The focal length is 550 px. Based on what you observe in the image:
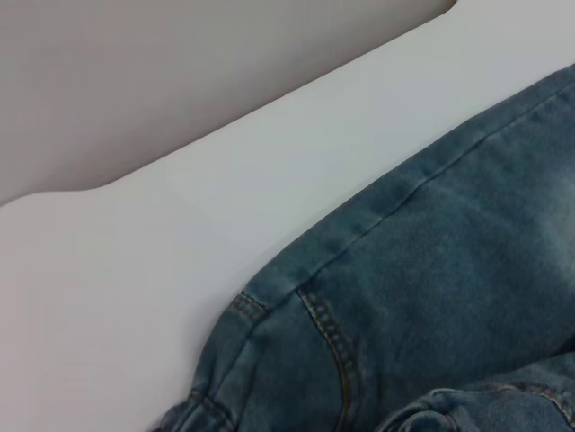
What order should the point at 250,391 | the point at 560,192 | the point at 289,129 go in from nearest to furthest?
the point at 250,391, the point at 560,192, the point at 289,129

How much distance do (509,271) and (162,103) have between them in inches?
9.93

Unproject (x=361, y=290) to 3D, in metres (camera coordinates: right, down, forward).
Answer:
(0.045, 0.041, 0.309)

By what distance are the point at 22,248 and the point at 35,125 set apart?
7.9 cm

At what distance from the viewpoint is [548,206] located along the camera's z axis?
1.078 feet

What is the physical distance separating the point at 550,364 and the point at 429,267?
0.076 m

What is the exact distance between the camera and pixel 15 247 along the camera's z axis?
1.167 ft

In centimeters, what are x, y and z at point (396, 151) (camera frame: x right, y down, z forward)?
(7.9, -4.6, 37.7)

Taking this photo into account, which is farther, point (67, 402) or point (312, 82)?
point (312, 82)

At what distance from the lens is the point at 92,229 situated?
35.8 cm

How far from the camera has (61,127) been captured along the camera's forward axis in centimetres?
35.6

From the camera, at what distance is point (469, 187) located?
1.121ft

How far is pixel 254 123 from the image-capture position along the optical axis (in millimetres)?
401

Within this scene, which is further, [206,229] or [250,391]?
[206,229]

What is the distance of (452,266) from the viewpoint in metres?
0.313

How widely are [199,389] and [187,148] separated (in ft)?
0.575

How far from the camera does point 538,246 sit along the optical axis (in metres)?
0.315

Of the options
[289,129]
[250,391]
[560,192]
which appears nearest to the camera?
[250,391]

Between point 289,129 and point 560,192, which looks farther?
point 289,129

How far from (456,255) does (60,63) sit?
0.255 metres

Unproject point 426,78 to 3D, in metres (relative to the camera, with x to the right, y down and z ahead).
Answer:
(0.109, -0.105, 0.414)

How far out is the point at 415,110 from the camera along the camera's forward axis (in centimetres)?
39.7

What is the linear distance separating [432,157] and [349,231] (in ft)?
0.263
